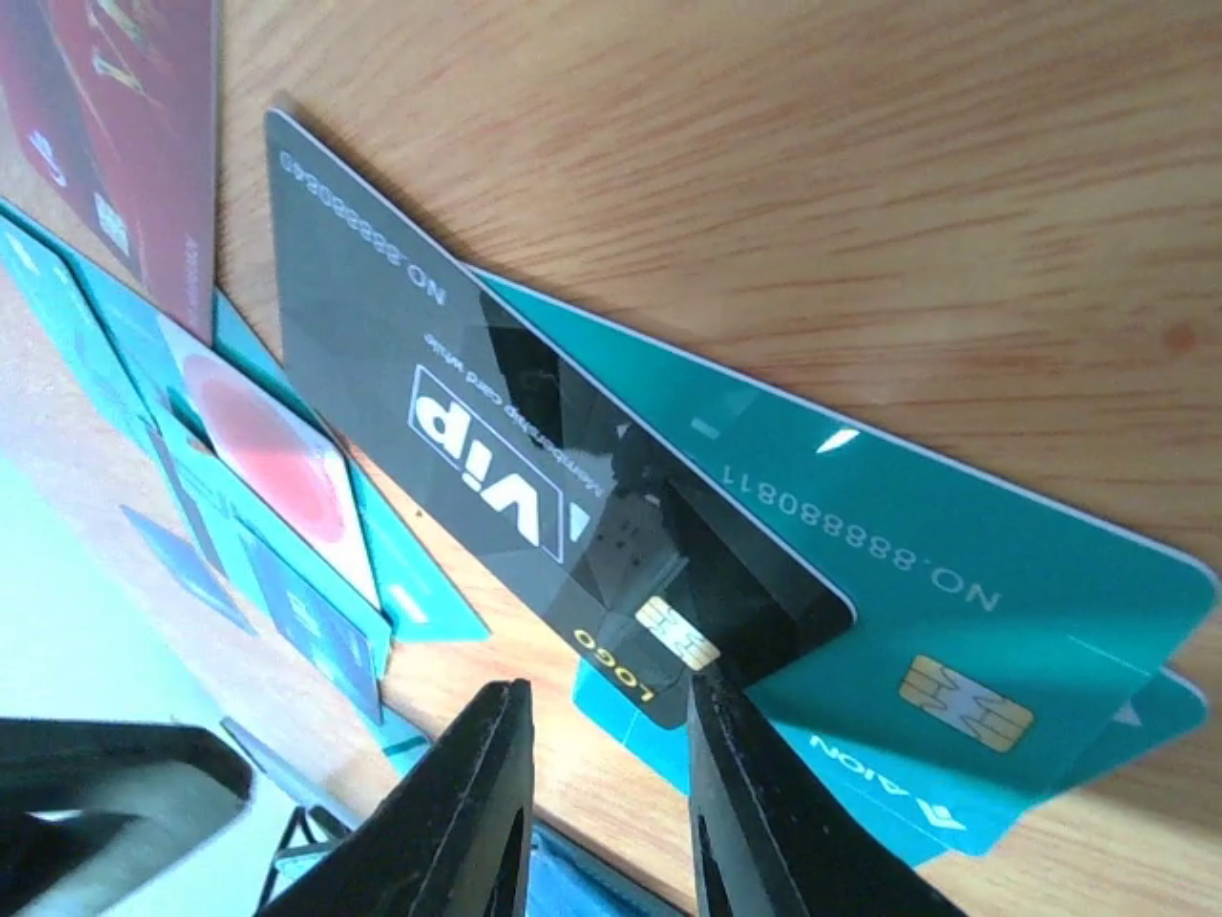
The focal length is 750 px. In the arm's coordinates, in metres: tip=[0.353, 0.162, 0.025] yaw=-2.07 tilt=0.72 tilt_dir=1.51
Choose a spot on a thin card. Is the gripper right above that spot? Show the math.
Thin card: at (625, 549)
Spot straight below the gripper: (665, 655)
Gap right in the image ≈ -0.007 m
Gap up in the image ≈ 0.018 m
Image right, in the arm's axes = (cos(yaw), sin(yaw)) = (cos(-2.07), sin(-2.07)) = (-0.479, -0.878)
Image up, in the arm's axes = (-sin(yaw), cos(yaw)) = (0.878, -0.479)
Move = gap right × image right + gap up × image up = -0.007 × (-0.479, -0.878) + 0.018 × (0.878, -0.479) = (0.019, -0.002) m
Target = tip + move = (0.353, 0.162) + (0.019, -0.002) = (0.372, 0.160) m
Distance to move = √(0.019² + (-0.002)²) = 0.019 m
Lined up (within 0.02 m)? 0.019 < 0.02, so yes
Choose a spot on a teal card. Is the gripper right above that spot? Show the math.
Teal card: at (1016, 616)
Spot straight below the gripper: (665, 655)
Gap right in the image ≈ 0.033 m
Gap up in the image ≈ 0.037 m
Image right, in the arm's axes = (cos(yaw), sin(yaw)) = (cos(-2.07), sin(-2.07)) = (-0.479, -0.878)
Image up, in the arm's axes = (-sin(yaw), cos(yaw)) = (0.878, -0.479)
Move = gap right × image right + gap up × image up = 0.033 × (-0.479, -0.878) + 0.037 × (0.878, -0.479) = (0.017, -0.047) m
Target = tip + move = (0.353, 0.162) + (0.017, -0.047) = (0.370, 0.115) m
Distance to move = √(0.017² + (-0.047)²) = 0.050 m
Lined up (within 0.02 m)? 0.050 ≥ 0.02, so no
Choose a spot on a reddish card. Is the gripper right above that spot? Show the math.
Reddish card: at (107, 81)
Spot straight below the gripper: (665, 655)
Gap right in the image ≈ -0.100 m
Gap up in the image ≈ 0.057 m
Image right, in the arm's axes = (cos(yaw), sin(yaw)) = (cos(-2.07), sin(-2.07)) = (-0.479, -0.878)
Image up, in the arm's axes = (-sin(yaw), cos(yaw)) = (0.878, -0.479)
Move = gap right × image right + gap up × image up = -0.100 × (-0.479, -0.878) + 0.057 × (0.878, -0.479) = (0.098, 0.060) m
Target = tip + move = (0.353, 0.162) + (0.098, 0.060) = (0.451, 0.222) m
Distance to move = √(0.098² + 0.060²) = 0.115 m
Lined up (within 0.02 m)? 0.115 ≥ 0.02, so no
